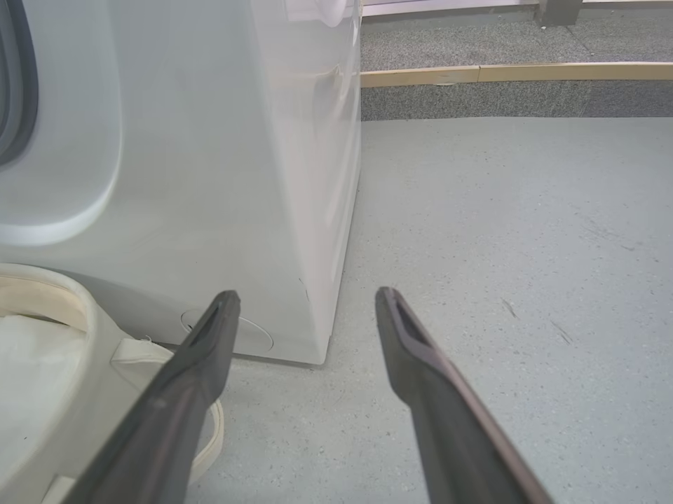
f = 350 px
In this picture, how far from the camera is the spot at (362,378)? 44.9 centimeters.
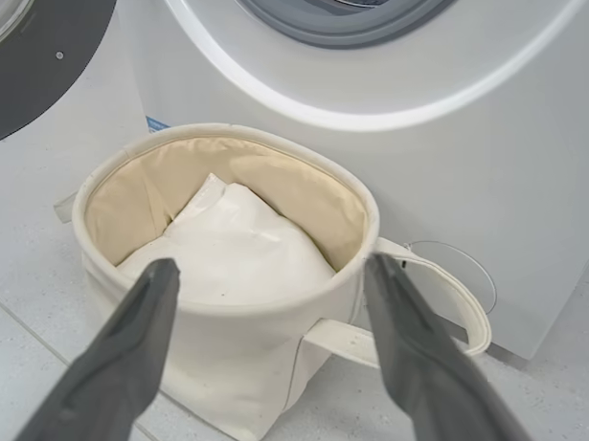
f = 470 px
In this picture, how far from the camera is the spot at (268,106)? 53.6 centimeters.
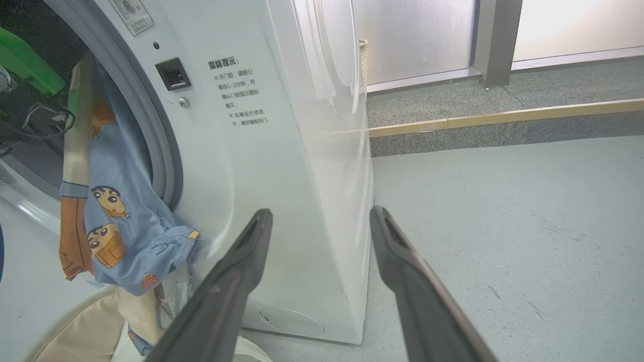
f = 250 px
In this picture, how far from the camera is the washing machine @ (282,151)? 19.7 centimeters.
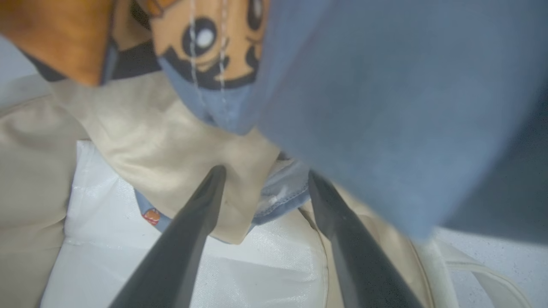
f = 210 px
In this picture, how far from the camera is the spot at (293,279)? 20.6 centimeters.
